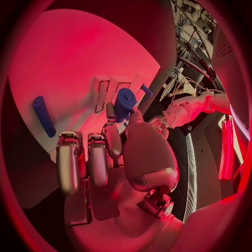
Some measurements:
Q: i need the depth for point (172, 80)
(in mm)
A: 1260 mm.
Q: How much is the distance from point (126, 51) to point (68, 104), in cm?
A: 11.8 cm.
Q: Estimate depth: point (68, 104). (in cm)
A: 8.4 cm.
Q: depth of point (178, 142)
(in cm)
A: 179.7 cm.
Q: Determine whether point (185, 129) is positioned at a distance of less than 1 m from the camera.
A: No.
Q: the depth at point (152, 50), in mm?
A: 139 mm.
